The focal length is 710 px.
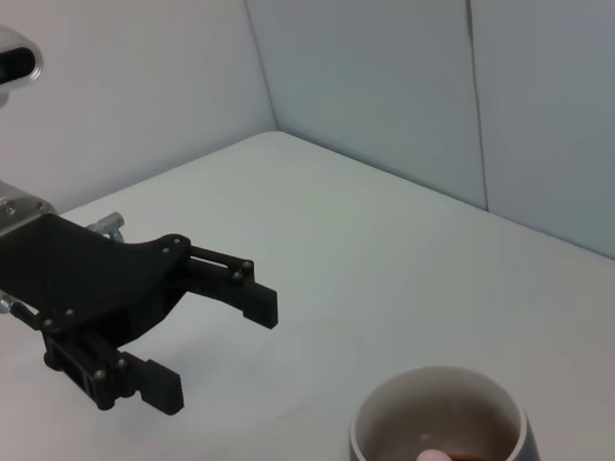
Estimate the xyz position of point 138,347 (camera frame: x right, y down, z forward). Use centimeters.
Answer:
(-13.5, 9.3, 57.3)

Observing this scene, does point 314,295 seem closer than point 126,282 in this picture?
No

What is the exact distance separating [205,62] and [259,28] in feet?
0.258

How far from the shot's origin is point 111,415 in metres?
0.506

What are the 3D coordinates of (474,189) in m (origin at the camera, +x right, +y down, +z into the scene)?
(0.154, -0.037, 0.653)

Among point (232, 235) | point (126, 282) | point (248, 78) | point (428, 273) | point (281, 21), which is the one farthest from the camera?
point (248, 78)

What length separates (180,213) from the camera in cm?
77.8

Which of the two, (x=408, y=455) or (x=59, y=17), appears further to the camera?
(x=59, y=17)

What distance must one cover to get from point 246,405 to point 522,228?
28.6 centimetres

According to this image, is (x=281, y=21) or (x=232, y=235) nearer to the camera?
(x=232, y=235)

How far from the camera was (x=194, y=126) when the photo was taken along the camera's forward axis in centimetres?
90.2

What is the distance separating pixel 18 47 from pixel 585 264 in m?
0.422

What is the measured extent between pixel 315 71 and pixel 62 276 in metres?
0.509

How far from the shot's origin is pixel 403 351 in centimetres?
50.3

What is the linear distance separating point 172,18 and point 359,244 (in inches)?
15.26

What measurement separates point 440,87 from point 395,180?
14.0cm

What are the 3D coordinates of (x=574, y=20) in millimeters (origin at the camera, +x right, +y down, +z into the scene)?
(179, -141, 479)

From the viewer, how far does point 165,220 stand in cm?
77.1

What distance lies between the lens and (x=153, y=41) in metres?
0.840

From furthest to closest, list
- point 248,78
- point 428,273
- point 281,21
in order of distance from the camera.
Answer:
1. point 248,78
2. point 281,21
3. point 428,273

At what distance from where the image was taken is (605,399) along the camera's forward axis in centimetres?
42.7

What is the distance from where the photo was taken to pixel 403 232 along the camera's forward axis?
0.647 m

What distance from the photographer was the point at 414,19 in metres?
0.617
